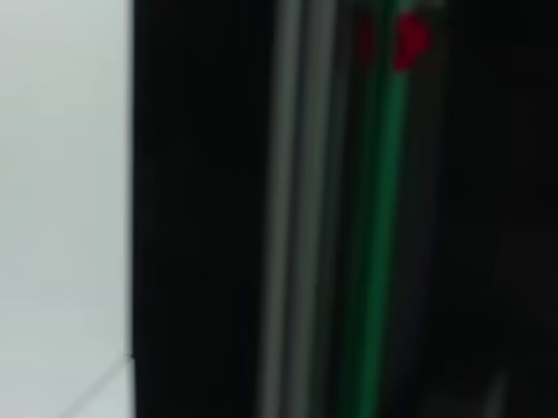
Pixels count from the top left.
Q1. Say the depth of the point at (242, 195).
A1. Around 261.3 centimeters.

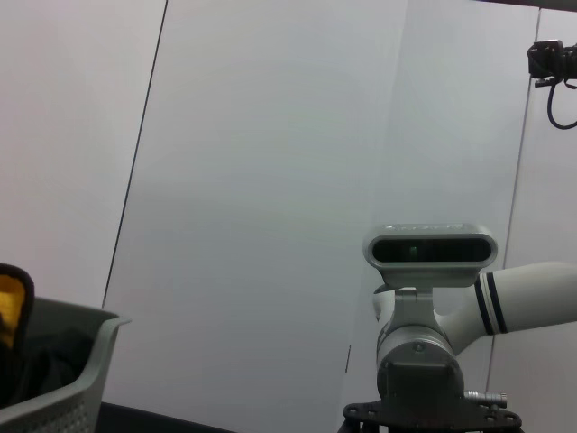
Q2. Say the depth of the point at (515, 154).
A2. Around 136.8 centimeters.

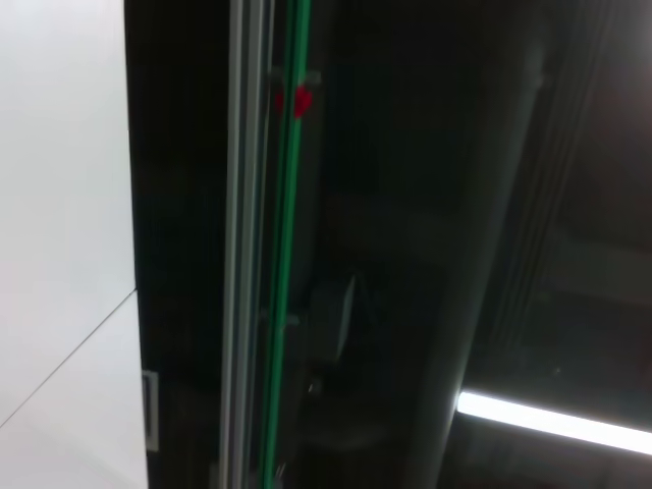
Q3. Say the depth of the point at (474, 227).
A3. Around 259.1 centimeters.

